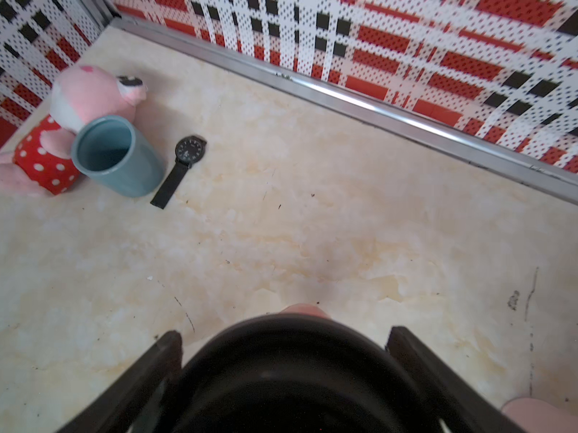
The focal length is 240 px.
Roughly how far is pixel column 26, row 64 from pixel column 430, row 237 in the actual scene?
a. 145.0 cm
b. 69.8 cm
b. 69.8 cm
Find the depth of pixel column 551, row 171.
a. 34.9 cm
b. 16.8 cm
a. 34.9 cm
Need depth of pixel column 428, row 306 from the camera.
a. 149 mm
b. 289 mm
b. 289 mm
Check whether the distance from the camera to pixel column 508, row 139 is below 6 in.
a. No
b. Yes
a. No
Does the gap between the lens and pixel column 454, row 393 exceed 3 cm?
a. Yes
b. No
a. Yes
